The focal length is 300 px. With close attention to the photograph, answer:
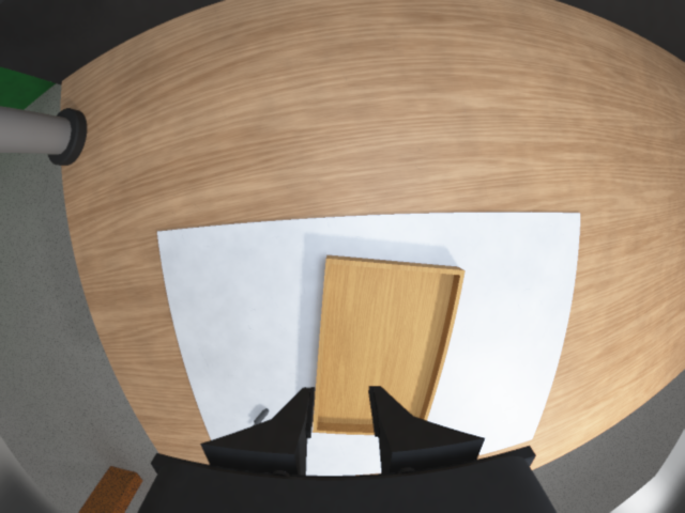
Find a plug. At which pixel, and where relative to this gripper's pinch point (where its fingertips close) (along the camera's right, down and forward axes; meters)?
[261, 416], offset (-0.118, 0.175, 0.259)

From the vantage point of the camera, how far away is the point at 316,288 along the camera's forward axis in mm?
353

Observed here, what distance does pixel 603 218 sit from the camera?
34.7 cm

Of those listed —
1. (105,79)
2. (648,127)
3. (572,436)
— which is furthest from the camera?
(572,436)

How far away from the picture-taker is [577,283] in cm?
36.7

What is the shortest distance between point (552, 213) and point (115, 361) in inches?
28.17

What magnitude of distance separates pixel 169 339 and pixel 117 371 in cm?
15.6

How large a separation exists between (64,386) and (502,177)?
219.9 cm

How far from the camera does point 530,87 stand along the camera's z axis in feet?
1.010

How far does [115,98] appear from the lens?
0.965 ft

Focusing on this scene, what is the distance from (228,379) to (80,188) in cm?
36.7

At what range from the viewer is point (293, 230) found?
338mm

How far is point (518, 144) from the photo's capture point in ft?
1.066

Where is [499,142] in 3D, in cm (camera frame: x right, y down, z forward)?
(20.0, -14.5, 32.4)

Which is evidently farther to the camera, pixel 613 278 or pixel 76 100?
pixel 613 278

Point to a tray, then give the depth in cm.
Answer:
(381, 338), 36.5 cm

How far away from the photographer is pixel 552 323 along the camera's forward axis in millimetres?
376

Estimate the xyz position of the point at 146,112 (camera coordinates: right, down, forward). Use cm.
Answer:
(-26.1, -19.1, 30.3)

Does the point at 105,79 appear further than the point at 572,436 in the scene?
No
